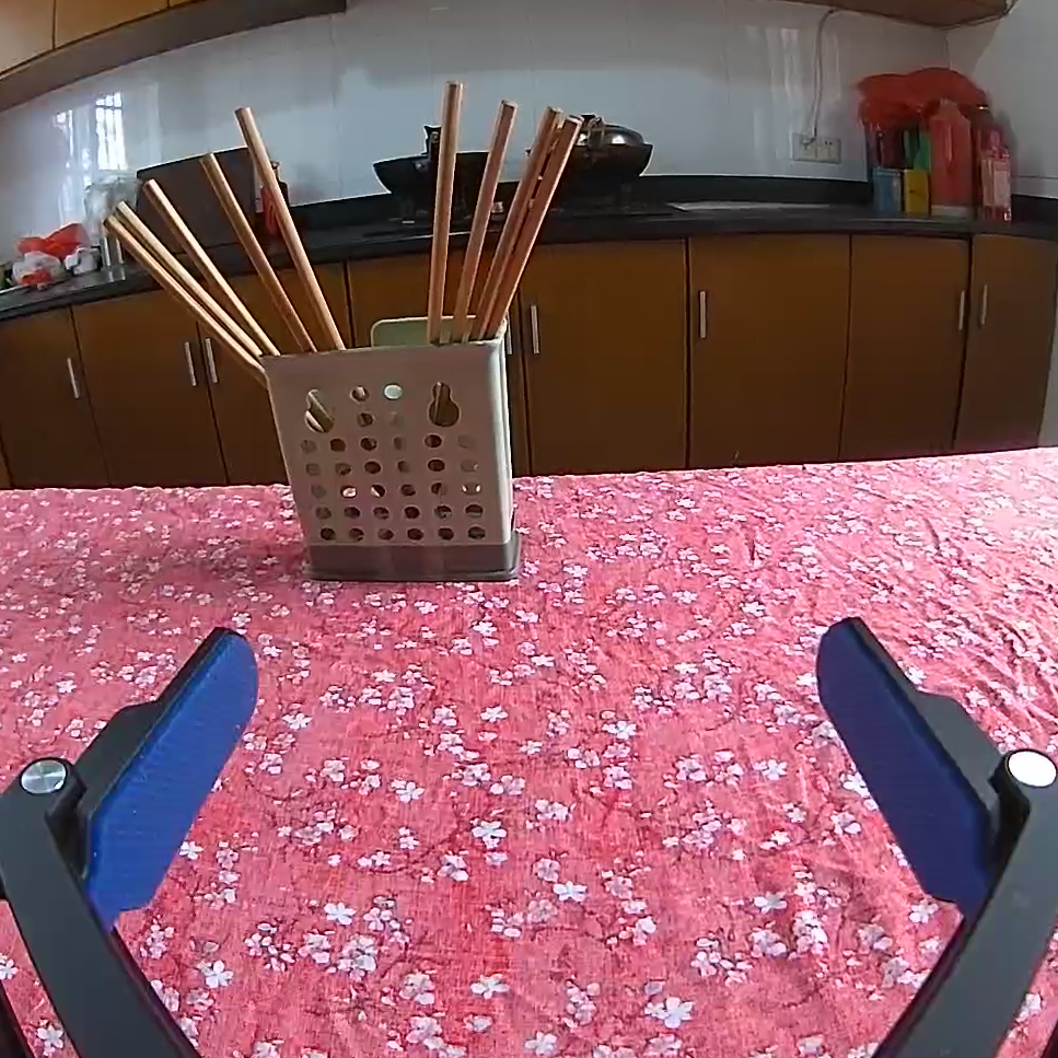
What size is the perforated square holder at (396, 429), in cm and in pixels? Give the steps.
Real size ≈ 15.4 cm
Opposite edges: (383, 321), (401, 579)
Size in the image = √((401 − 383)² + (579 − 321)²) = 259 px
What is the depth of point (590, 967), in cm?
16.3
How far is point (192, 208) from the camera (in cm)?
177.8
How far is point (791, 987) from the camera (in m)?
0.145
